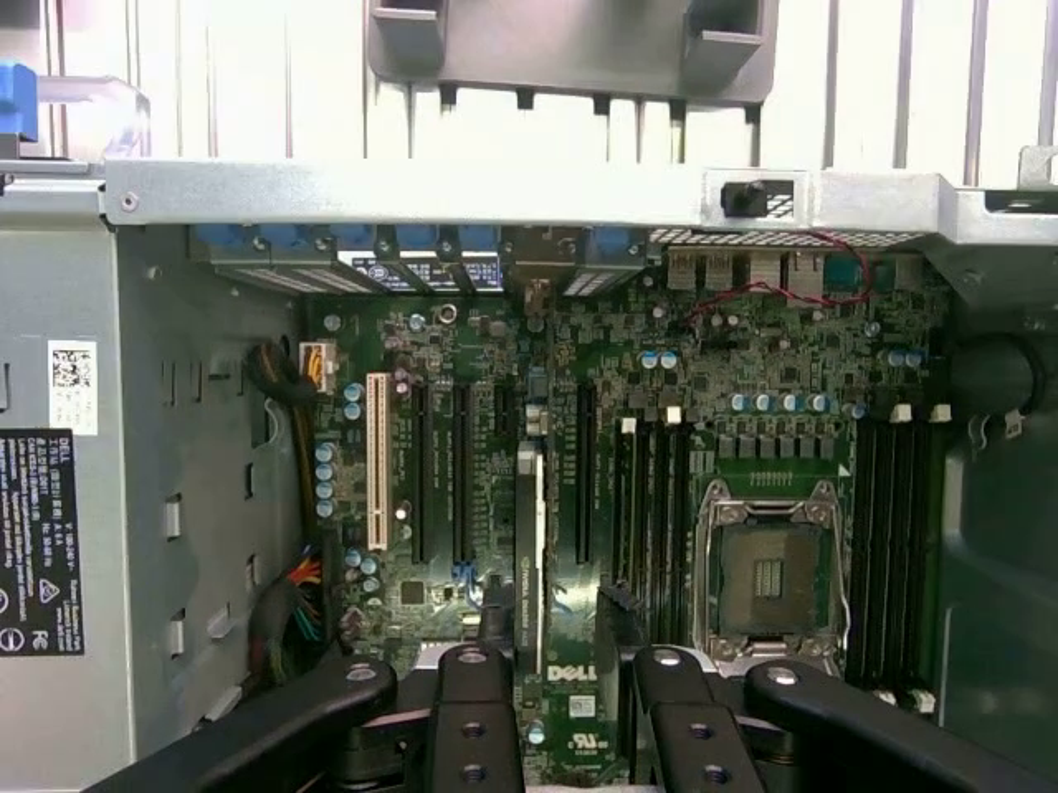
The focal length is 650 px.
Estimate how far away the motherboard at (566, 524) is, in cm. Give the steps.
Actual size ≈ 29.2 cm
Endpoints: (323, 554), (899, 484)
Apparent size = sqrt((899 - 323)^2 + (554 - 484)^2) = 580 px
Distance from the camera = focal length * actual size / apparent size = 650 * 29.2 / 580 = 32.7 cm
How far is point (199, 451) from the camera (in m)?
0.22
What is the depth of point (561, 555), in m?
0.33
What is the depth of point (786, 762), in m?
0.09
